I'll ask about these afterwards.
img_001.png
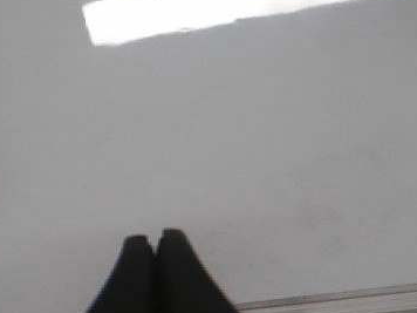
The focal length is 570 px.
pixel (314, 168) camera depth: 25 centimetres
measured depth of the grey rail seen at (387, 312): 24 centimetres
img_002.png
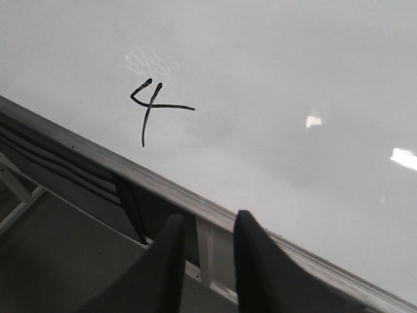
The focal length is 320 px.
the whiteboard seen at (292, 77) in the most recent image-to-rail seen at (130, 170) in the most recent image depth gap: 8 centimetres
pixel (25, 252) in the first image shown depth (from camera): 25 centimetres
